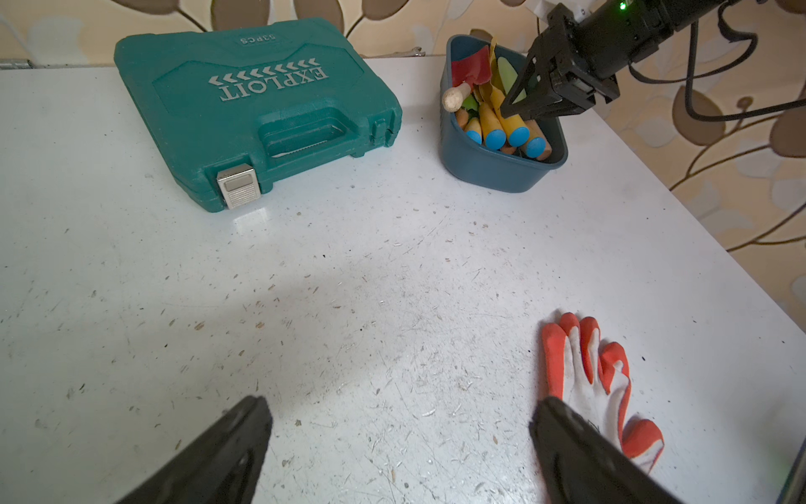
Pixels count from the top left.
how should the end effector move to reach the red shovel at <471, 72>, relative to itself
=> 10.1 cm to the right, 12.0 cm up and 40.6 cm forward
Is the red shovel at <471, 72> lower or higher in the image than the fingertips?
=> higher
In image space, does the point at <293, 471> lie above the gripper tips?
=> no
